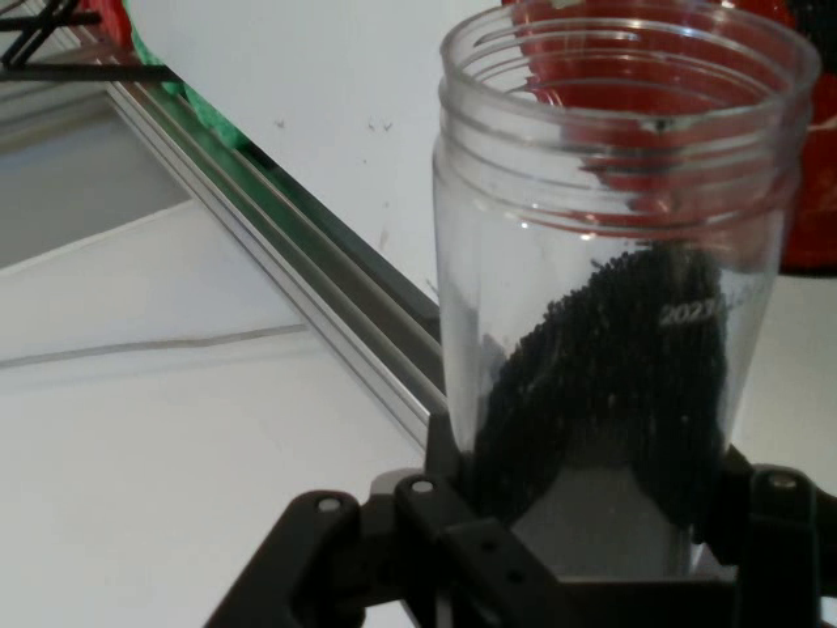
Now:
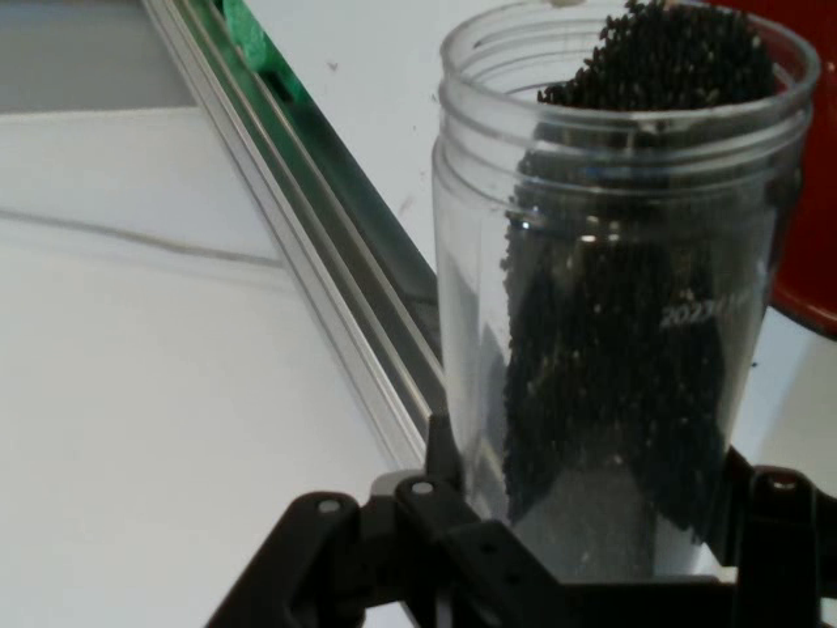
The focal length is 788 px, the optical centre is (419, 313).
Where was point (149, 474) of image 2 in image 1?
[219, 574]
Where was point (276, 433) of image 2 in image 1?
hidden
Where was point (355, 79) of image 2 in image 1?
[303, 130]
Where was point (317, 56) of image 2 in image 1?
[265, 119]
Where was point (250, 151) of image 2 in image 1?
[245, 226]
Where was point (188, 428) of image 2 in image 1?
[248, 517]
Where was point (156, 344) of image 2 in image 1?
[199, 442]
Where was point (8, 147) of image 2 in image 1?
[23, 291]
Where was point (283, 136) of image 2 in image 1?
[272, 203]
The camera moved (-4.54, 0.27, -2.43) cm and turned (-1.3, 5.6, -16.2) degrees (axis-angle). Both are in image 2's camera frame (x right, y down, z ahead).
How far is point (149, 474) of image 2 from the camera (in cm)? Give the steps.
Same point in image 1: (219, 574)
Lens distortion: small
Without the rotation = (219, 574) rotated by (1.3, -5.6, 16.2) degrees = (72, 484)
Disparity in x = 72 - 149 = -77 px
Pixels from centre = 72 - 419 = -347 px
Depth = (focal length × move right - pixels from centre × move ahead) / disparity = (788 × (-4.54) - (-347) × (-2.43)) / (-77) = (-3577.52 - 843.21) / (-77) = -4420.73 / (-77) = 57.4 cm
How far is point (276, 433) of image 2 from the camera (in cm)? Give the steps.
Same point in image 1: hidden, so can't triangulate
Depth ≈ 62.4 cm
